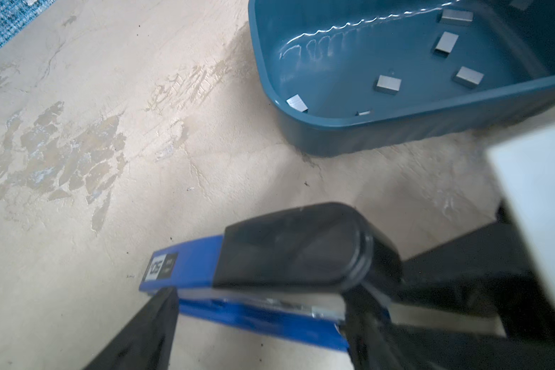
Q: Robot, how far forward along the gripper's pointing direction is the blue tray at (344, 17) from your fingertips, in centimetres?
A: 22.1 centimetres.
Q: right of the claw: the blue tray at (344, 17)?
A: yes
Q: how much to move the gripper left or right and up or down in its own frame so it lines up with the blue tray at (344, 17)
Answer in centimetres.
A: Right by 9.2 centimetres, then up by 10.3 centimetres.
